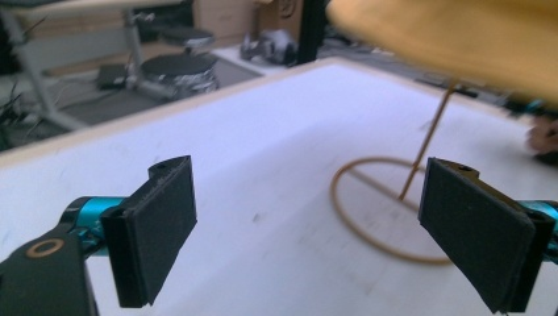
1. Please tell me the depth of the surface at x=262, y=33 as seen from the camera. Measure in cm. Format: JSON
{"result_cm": 262.2}
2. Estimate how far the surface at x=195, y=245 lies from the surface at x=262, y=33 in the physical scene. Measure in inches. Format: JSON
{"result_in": 105.0}
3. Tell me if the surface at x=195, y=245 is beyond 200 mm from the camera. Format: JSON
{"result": true}
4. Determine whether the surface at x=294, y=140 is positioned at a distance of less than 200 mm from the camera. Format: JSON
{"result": false}
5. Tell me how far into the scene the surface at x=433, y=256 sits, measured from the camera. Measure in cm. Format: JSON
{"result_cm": 26.3}
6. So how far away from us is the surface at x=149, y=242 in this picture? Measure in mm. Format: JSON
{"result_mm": 68}
